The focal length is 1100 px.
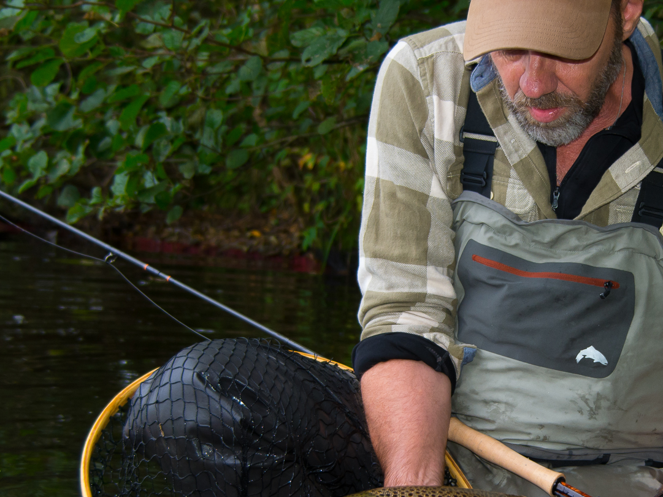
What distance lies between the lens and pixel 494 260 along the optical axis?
124 inches

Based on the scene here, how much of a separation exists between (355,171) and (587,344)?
362 inches

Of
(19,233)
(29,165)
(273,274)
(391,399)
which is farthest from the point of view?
(19,233)

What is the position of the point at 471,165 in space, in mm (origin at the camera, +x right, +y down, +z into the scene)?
(414, -247, 3236)

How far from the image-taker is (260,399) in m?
3.08

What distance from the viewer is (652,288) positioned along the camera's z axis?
312 centimetres

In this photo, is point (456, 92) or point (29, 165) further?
point (29, 165)

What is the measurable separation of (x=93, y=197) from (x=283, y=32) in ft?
4.64

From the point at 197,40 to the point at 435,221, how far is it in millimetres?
3283

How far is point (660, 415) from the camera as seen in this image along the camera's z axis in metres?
3.24

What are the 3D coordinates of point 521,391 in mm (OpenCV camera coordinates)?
(546, 411, 3120)

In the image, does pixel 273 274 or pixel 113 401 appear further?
pixel 273 274

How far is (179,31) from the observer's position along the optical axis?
5.98 meters

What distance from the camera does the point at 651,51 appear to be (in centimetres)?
330

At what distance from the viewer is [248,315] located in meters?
8.57

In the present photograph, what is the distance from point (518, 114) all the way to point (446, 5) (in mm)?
3832

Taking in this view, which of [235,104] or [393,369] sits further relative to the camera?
[235,104]

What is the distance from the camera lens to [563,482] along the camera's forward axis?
291 centimetres

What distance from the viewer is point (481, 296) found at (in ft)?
10.4

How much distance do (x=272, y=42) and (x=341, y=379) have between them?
3224 millimetres

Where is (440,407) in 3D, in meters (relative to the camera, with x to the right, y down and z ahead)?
(0.29, 0.43, 2.94)

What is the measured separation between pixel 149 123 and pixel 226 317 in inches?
93.0

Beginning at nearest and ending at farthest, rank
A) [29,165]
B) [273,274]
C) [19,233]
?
[29,165]
[273,274]
[19,233]
